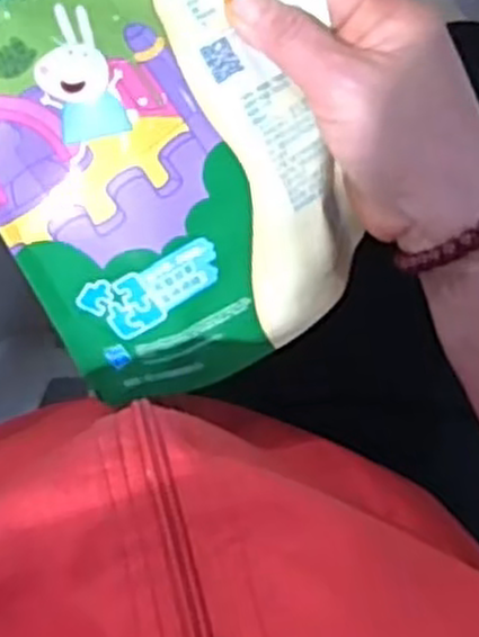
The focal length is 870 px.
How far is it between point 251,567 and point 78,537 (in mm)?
46

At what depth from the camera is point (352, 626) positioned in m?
0.21

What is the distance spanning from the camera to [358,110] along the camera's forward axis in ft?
1.01

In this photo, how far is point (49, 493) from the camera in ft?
0.81

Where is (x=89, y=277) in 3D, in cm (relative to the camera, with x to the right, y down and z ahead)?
(-5.7, -1.6, 32.4)

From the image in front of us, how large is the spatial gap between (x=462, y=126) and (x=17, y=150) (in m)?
0.16

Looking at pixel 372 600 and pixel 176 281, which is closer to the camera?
pixel 372 600

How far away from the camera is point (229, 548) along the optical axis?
23.7cm

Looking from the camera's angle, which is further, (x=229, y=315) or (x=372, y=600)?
(x=229, y=315)

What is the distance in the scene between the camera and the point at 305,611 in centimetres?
22.0

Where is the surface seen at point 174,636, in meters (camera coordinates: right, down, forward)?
(-0.017, 0.074, 0.223)

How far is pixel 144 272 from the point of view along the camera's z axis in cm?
32.3

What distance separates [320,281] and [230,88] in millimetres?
85

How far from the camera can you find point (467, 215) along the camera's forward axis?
1.027 ft

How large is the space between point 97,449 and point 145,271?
83mm

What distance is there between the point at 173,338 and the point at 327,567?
0.416ft

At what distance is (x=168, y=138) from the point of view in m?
0.31

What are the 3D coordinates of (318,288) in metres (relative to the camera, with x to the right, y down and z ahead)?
(0.031, -0.013, 0.353)

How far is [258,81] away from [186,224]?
65 mm

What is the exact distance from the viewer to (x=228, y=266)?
333 millimetres
